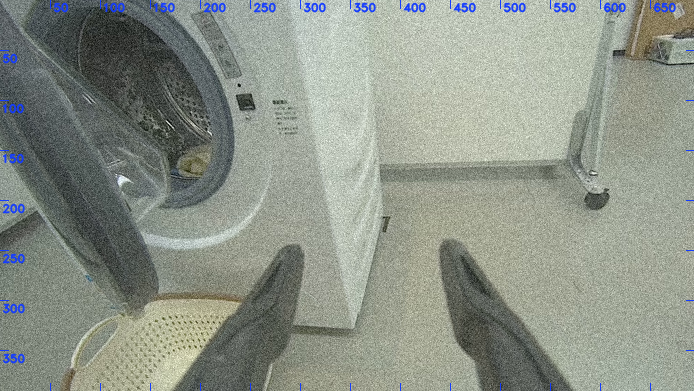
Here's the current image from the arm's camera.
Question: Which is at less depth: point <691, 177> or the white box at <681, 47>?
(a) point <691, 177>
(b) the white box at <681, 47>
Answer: (a) point <691, 177>

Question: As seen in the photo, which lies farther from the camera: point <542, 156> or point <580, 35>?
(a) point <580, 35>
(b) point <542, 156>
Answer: (b) point <542, 156>

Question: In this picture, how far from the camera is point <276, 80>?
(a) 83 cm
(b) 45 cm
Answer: (b) 45 cm

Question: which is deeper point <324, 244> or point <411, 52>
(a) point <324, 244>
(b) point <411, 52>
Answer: (b) point <411, 52>

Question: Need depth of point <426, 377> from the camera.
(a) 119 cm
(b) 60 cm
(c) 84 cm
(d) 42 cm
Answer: (b) 60 cm

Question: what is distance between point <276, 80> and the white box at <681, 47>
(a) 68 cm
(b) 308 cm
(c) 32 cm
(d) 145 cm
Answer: (b) 308 cm

